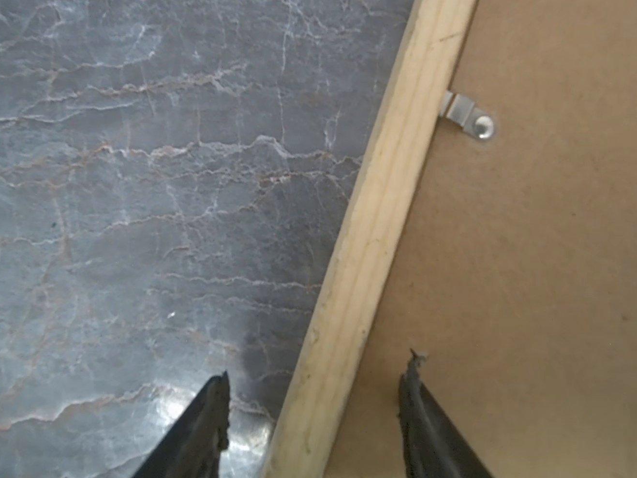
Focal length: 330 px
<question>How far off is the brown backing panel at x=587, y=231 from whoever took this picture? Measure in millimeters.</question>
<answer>Estimated at 100 millimeters.</answer>
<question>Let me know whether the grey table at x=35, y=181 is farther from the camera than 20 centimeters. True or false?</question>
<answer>False.</answer>
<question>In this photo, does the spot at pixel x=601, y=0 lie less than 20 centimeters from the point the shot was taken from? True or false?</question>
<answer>True.</answer>
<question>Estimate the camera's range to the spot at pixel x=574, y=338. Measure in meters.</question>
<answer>About 0.102 meters from the camera.</answer>
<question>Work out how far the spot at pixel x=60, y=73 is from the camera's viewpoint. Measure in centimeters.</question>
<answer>Estimated at 10.6 centimeters.</answer>
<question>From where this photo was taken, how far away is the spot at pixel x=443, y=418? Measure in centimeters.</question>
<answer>About 8.2 centimeters from the camera.</answer>
